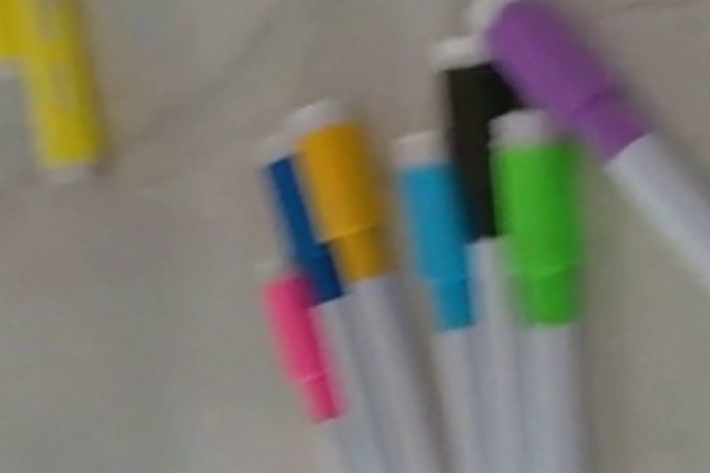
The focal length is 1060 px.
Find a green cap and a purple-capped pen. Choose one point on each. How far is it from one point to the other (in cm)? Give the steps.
Green cap: at (533, 160), depth ~ 19.9 cm
Purple-capped pen: at (538, 52), depth ~ 19.4 cm
Difference in the image plane ~ 1.9 cm
Depth difference = 19.9 - 19.4 = 0.5 cm
Distance = sqrt(difference in the image plane**2 + depth difference**2) = sqrt(1.9**2 + 0.5**2) = 2.0 cm
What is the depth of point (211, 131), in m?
0.28
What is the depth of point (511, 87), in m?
0.20
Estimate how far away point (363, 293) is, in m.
0.24
